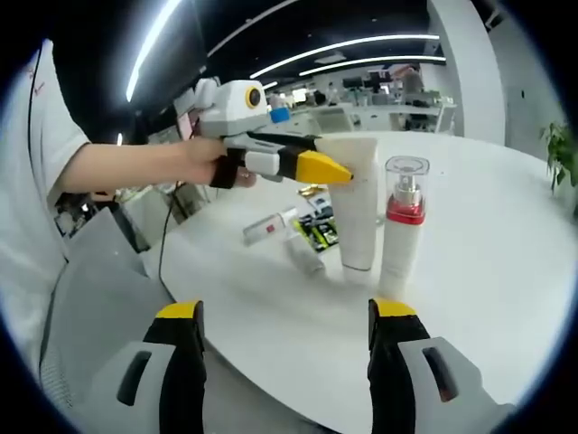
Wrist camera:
Is the distance from the camera to point (265, 168) greater than the distance to point (448, 221)?
Options: Yes | No
Answer:
No
How far does the camera sit from point (292, 298)?
Options: 0.408 m | 0.251 m
Answer:
0.251 m
How far are point (265, 168) and point (292, 298) from each other?
Options: 0.178 m | 0.110 m
Answer:
0.178 m
How much extra distance from the camera does point (333, 128) have compared with point (336, 256)?
Options: 0.440 m | 1.577 m | 0.833 m | 2.985 m
Answer:
1.577 m
Camera distance of point (363, 124)?
Options: 3.084 m | 2.040 m
Answer:
2.040 m
Quick one: depth of point (264, 286)?
Options: 0.624 m | 0.284 m
Answer:
0.284 m
